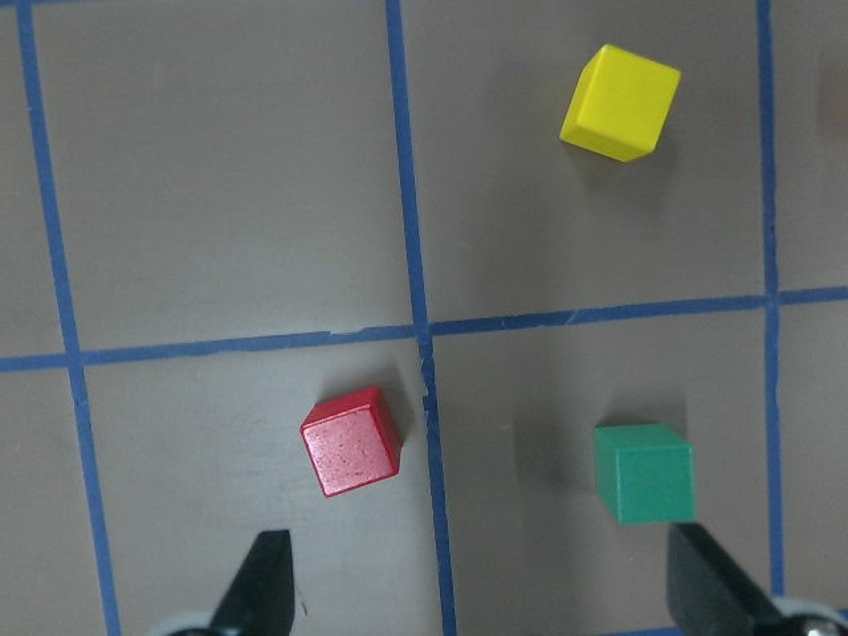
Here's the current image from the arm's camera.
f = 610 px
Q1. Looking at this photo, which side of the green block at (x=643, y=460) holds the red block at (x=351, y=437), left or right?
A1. Left.

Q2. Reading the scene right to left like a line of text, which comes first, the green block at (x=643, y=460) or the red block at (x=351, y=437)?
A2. The green block.

